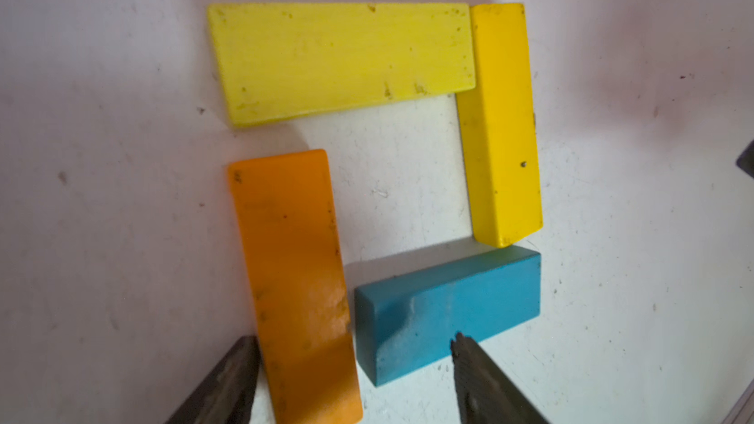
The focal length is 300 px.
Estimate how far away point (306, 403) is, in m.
0.095
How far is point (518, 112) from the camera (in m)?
0.123
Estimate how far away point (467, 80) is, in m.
0.109
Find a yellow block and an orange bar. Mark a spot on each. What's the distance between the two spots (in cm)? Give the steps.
Yellow block: at (307, 58), depth ≈ 8.3 cm
Orange bar: at (280, 188), depth ≈ 8.4 cm
Gap across the image ≈ 3.4 cm
Depth gap = 8.4 − 8.3 = 0.1 cm
Distance = √(gap across the image² + depth gap²) = √(3.4² + 0.1²) = 3.4 cm
